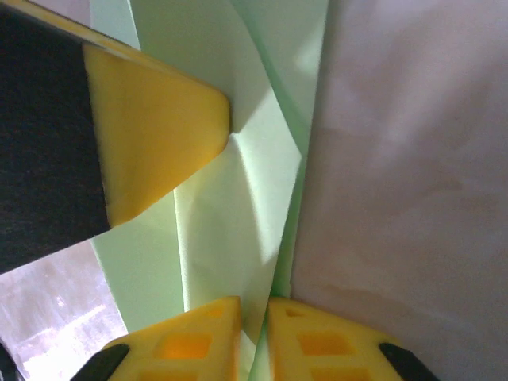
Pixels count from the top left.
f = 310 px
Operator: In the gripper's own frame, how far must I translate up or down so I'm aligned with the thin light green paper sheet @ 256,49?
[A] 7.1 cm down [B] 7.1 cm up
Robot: B
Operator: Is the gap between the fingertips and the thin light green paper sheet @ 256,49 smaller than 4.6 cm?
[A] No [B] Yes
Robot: A
